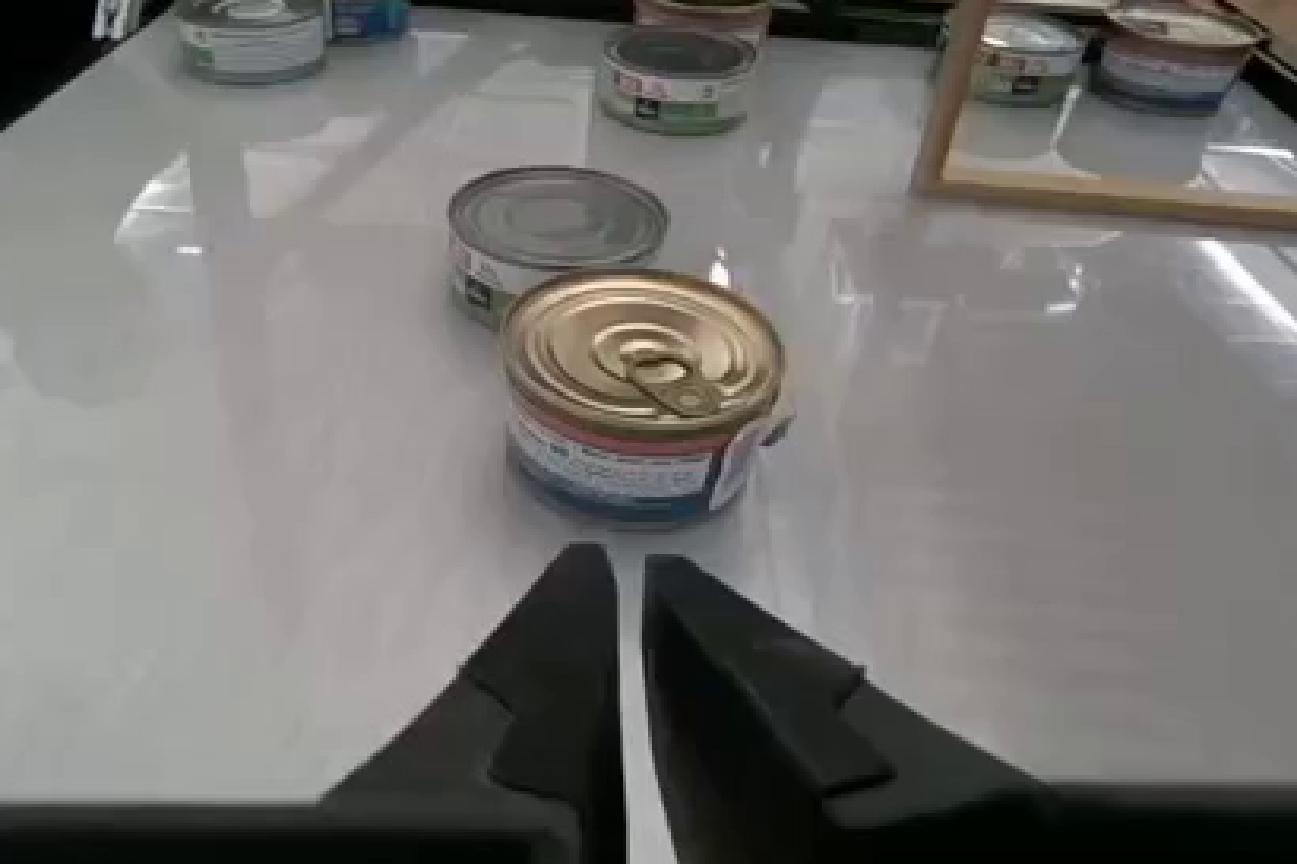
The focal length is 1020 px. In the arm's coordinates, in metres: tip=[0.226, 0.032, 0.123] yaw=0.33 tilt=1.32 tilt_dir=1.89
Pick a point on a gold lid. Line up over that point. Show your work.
Gold lid: at (640, 349)
Going straight down, the gripper lands: below the picture
Offset right in the picture ≈ 0.028 m
Offset up in the picture ≈ 0.188 m
Picture right, in the arm's axes = (cos(yaw), sin(yaw)) = (cos(0.33), sin(0.33)) = (0.946, 0.324)
Picture up, in the arm's axes = (-sin(yaw), cos(yaw)) = (-0.324, 0.946)
Move = offset right × picture right + offset up × picture up = 0.028 × (0.946, 0.324) + 0.188 × (-0.324, 0.946) = (-0.034, 0.187) m
Goal = tip + move = (0.226, 0.032) + (-0.034, 0.187) = (0.192, 0.219) m
Distance to move = √((-0.034)² + 0.187²) = 0.190 m
Already lined up (within 0.02 m)? 0.190 ≥ 0.02, so no
